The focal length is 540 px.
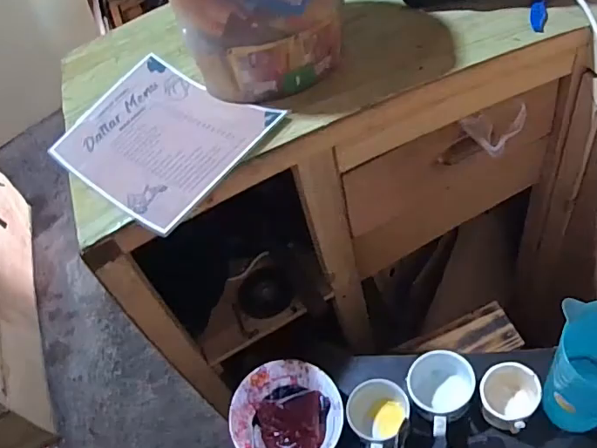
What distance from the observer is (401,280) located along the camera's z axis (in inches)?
42.08

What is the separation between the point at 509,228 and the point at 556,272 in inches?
6.07

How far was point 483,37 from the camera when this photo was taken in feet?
2.327

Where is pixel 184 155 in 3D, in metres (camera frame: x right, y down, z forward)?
(-0.144, -0.083, 0.652)

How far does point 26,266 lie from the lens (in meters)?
2.127

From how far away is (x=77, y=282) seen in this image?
7.017ft

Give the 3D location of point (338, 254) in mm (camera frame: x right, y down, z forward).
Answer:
(61, 46, 824)

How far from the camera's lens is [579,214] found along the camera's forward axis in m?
0.972

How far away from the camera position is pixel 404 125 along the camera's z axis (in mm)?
698

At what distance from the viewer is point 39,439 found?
175.1cm

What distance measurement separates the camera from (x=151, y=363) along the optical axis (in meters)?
1.811

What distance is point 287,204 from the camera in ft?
3.057

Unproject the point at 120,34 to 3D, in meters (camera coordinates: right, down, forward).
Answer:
(-0.363, -0.349, 0.949)
